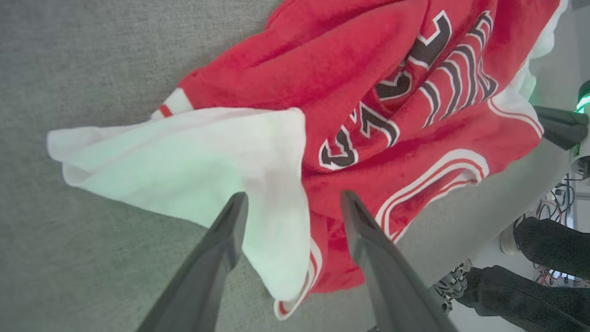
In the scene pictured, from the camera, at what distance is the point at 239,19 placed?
138 millimetres

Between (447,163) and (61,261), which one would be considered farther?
(447,163)

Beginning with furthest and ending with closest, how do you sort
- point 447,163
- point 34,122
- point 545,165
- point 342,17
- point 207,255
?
point 545,165, point 447,163, point 342,17, point 34,122, point 207,255

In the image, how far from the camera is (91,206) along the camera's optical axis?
116mm

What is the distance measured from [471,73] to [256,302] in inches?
9.30

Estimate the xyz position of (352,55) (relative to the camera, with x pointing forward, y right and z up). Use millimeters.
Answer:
(145, 36, 69)

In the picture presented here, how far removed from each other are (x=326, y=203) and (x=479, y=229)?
23.3cm

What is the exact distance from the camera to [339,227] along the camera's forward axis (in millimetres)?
172

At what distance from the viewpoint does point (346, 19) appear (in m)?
0.15

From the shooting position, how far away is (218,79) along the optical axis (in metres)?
0.12

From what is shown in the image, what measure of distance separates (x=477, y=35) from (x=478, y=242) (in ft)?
0.76

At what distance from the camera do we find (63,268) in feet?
0.38

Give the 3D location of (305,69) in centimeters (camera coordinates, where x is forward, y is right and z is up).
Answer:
(13.2, 0.6, 5.5)

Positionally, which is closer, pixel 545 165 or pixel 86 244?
pixel 86 244

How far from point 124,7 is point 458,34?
0.23 m

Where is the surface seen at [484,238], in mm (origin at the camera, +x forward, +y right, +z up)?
(282, 231, -89)

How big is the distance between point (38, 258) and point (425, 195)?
0.833 ft

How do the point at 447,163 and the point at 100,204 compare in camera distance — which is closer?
the point at 100,204

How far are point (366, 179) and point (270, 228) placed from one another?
0.08 metres

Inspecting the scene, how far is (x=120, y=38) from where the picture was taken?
117mm

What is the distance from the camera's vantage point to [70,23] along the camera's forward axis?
10.9 centimetres

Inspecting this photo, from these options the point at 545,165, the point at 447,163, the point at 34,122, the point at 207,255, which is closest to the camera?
the point at 207,255

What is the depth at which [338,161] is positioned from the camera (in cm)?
15.0
